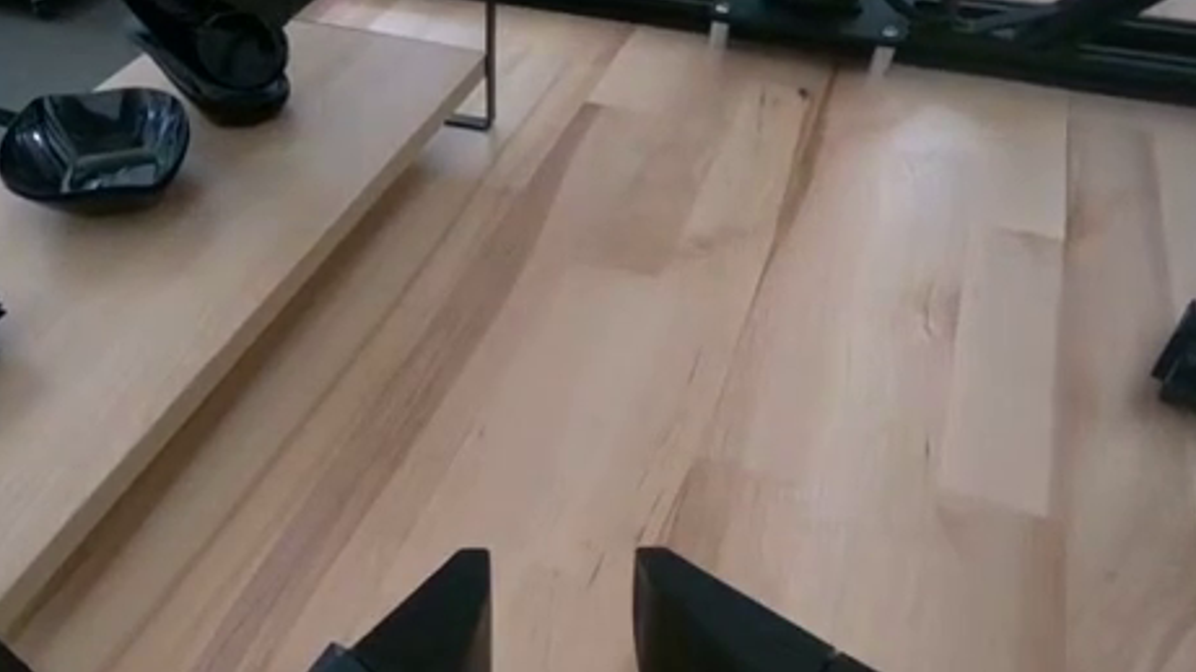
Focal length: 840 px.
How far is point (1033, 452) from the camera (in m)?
0.344
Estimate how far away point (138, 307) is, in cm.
35.0
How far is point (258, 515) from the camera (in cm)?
33.7
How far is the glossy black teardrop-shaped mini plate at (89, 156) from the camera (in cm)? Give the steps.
True size ≈ 8.5 cm
Edge pixels: (1, 150), (185, 150)
Size in pixels = 185 - 1 = 184 px
Distance from the camera = focal length * true size / size in pixels = 840 * 8.5 / 184 = 38.8 cm
